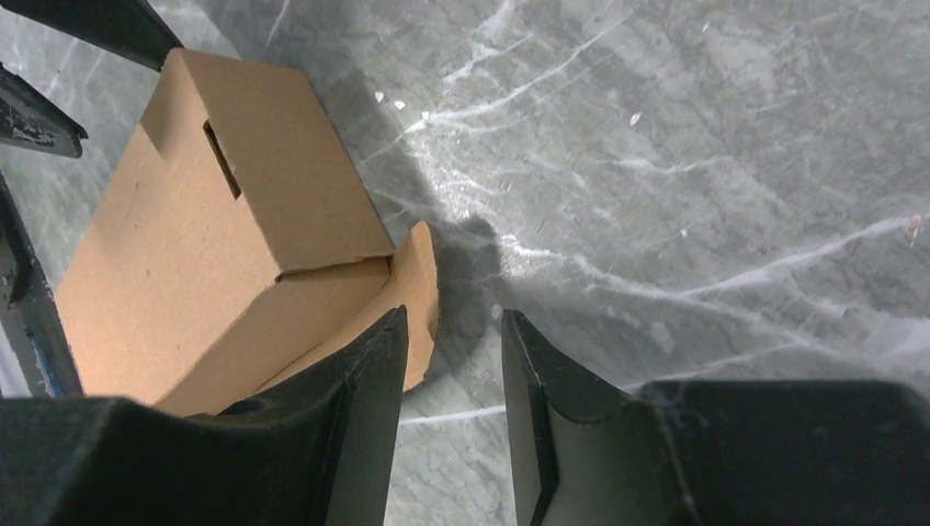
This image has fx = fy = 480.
Is the tool tip left of the cardboard @ (234, 274)? Format: JSON
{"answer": false}
Compute the depth of the cardboard @ (234, 274) in camera coordinates. [inches] Format: JSON
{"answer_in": 6.1}
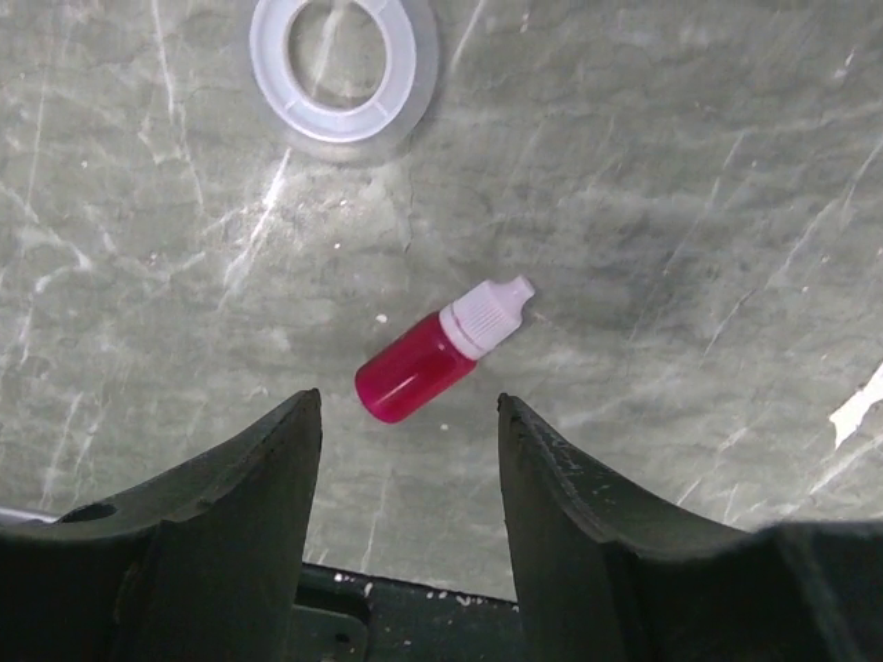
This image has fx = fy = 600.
Is the tool tip left of the translucent tape roll? Format: JSON
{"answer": false}
Compute the depth of the translucent tape roll in camera coordinates. [inches] Format: JSON
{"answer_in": 6.1}
